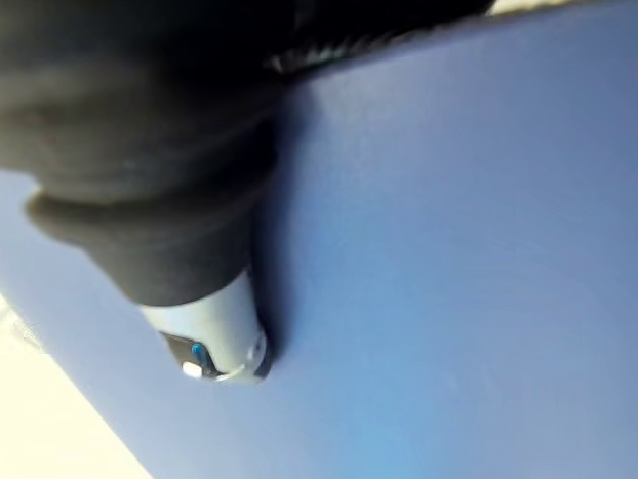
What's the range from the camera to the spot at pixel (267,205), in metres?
It's roughly 0.090 metres from the lens.
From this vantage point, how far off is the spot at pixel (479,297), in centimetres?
Somewhere near 9.5 centimetres.
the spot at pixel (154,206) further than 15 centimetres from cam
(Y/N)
N
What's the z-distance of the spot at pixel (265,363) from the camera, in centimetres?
11.2 centimetres, roughly.
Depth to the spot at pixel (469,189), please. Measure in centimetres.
I'd say 7.8 centimetres.
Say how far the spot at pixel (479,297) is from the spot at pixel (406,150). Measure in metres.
Roughly 0.051 metres.
